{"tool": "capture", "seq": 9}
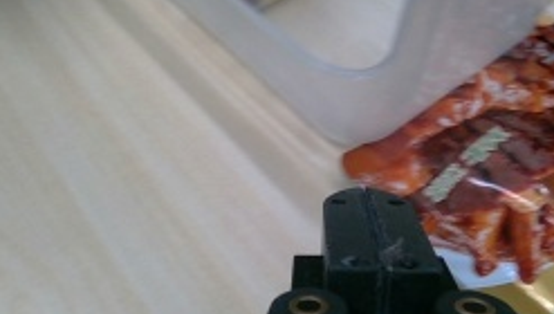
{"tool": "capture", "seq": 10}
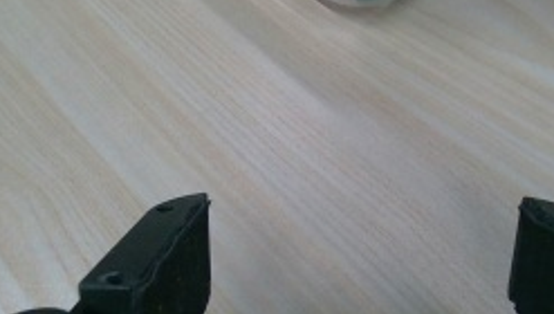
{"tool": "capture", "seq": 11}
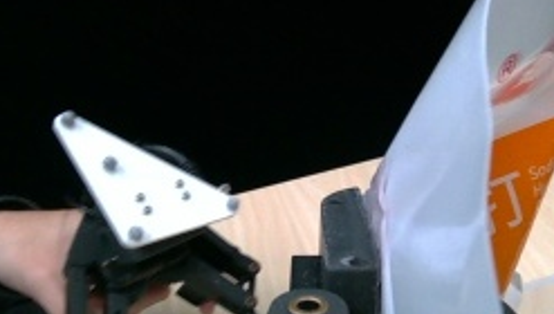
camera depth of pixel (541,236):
40cm
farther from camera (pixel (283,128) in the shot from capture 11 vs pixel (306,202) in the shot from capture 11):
Pixel (283,128) in the shot from capture 11
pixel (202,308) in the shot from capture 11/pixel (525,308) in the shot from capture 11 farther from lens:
Pixel (202,308) in the shot from capture 11
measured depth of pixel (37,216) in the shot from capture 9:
20cm
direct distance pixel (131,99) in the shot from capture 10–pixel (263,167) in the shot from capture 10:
5cm
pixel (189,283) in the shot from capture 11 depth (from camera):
28cm
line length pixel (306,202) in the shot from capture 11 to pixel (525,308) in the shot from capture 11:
28cm
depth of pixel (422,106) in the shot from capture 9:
21cm
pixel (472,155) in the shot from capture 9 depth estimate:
19cm
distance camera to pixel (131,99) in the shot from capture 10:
17cm
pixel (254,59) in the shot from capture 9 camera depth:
22cm
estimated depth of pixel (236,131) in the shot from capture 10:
16cm
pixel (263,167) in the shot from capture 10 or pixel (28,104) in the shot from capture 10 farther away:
Pixel (28,104) in the shot from capture 10
